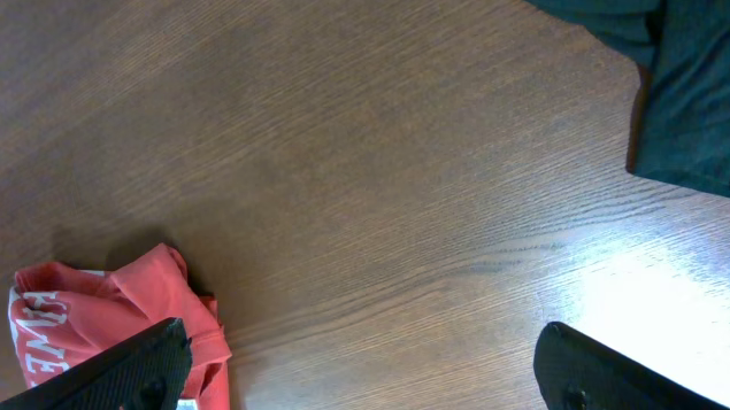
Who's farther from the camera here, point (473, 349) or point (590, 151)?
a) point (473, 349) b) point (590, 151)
a) point (473, 349)
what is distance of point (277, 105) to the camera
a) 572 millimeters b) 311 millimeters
b) 311 millimeters
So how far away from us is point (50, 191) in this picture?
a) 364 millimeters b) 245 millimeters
a) 364 millimeters
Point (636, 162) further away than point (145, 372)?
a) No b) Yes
b) Yes
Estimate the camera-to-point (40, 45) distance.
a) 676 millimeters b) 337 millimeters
b) 337 millimeters
